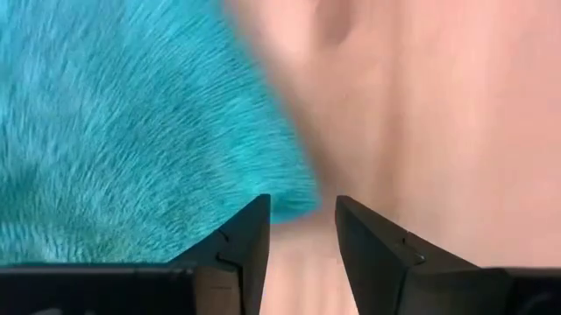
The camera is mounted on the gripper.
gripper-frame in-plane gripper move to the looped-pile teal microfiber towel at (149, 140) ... left 2.6 inches; up 0.9 inches
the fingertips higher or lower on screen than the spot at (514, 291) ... higher
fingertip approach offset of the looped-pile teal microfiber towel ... 0.7 inches
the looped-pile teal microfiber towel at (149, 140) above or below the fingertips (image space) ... above
